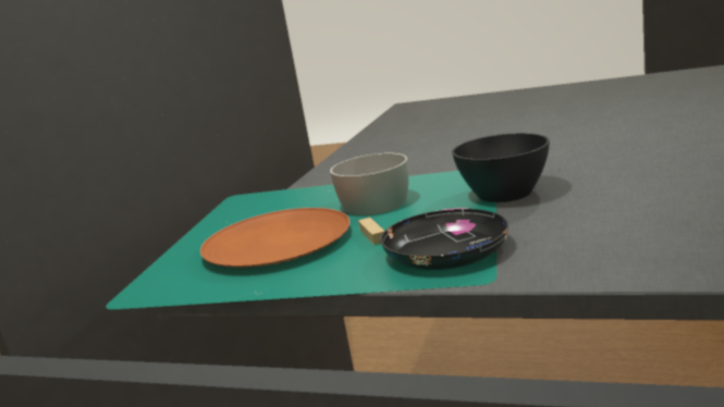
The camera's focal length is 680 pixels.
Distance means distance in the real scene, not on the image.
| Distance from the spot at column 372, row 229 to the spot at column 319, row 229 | 10.4 cm |
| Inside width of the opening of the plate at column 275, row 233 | 20.4 cm |
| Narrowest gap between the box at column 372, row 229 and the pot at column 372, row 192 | 5.3 cm |
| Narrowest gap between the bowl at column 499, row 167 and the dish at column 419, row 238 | 7.0 cm |
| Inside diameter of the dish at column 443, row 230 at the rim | 14.5 cm |
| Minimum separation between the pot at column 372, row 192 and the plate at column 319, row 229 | 1.9 cm |
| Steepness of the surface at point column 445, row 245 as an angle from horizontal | 0° |
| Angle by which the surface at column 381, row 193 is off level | 81° |
